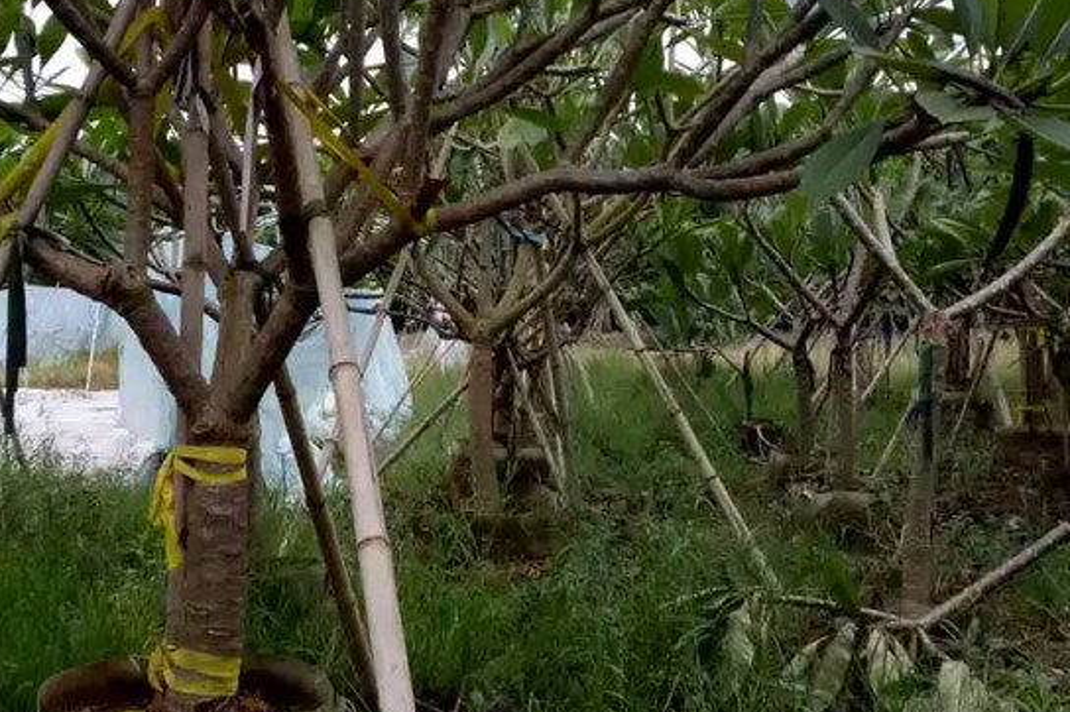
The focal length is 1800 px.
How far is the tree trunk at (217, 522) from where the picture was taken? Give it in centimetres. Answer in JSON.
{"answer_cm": 380}
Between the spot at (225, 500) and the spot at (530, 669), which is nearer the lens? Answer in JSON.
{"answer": "spot at (225, 500)"}
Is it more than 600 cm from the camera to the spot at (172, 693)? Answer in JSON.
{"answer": false}
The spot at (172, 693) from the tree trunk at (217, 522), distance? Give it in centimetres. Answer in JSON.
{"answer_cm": 38}
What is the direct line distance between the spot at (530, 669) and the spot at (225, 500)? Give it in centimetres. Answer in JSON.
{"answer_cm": 135}
